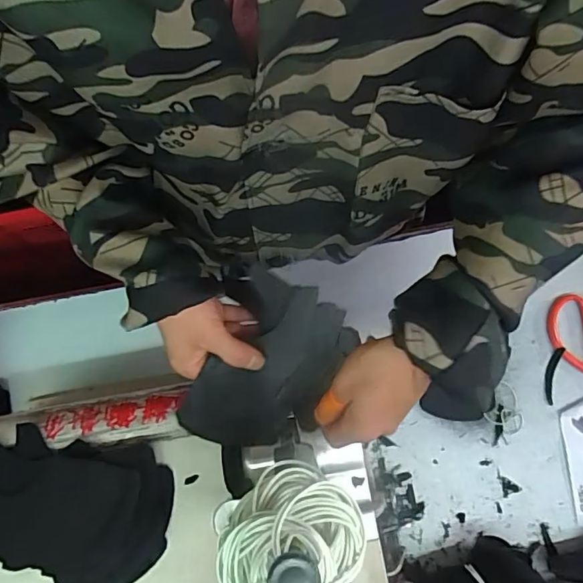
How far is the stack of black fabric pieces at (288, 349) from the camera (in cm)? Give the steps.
Edge pixels: (264, 266), (203, 439)
Actual size ≈ 15.8 cm
Size in the image = √((264 - 203)² + (439 - 266)²) = 183 px
Focal length ≈ 500 px
Depth = focal length · actual size / size in the image = 500 · 15.8 / 183 = 43.2 cm
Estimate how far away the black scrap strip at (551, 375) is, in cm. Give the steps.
Edge pixels: (560, 347), (548, 404)
Actual size ≈ 6.9 cm
Size in the image = √((560 - 548)² + (404 - 347)²) = 58 px
Depth = focal length · actual size / size in the image = 500 · 6.9 / 58 = 59.5 cm
